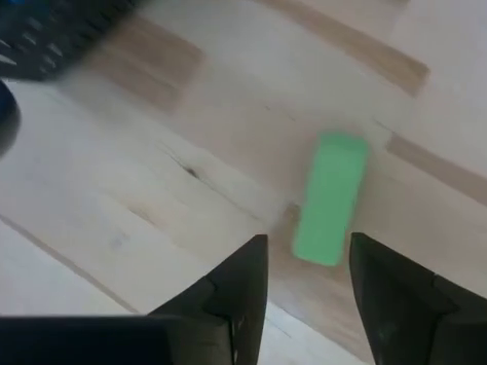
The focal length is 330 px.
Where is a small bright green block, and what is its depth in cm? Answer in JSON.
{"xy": [342, 153], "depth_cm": 14.9}
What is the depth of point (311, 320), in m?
0.16
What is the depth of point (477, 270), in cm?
15.2
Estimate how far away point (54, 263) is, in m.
0.18
